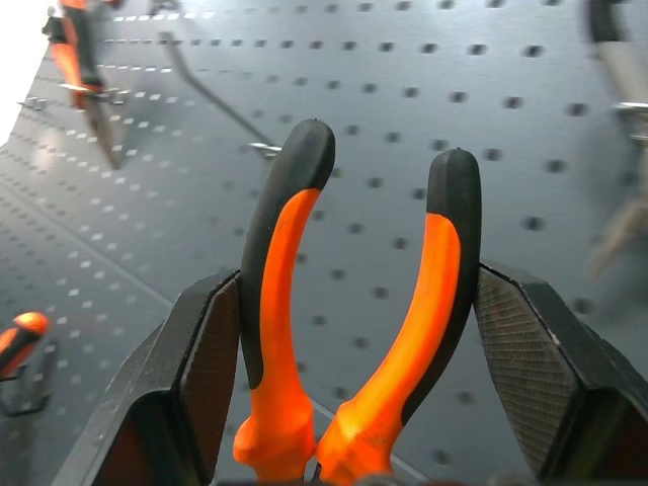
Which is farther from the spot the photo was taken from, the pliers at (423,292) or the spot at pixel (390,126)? the spot at pixel (390,126)
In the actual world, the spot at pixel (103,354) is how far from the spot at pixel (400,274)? 8.2 inches
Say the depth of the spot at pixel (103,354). 10.3 inches
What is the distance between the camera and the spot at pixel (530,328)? 2.8 inches
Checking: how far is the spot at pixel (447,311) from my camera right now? 3.4 inches
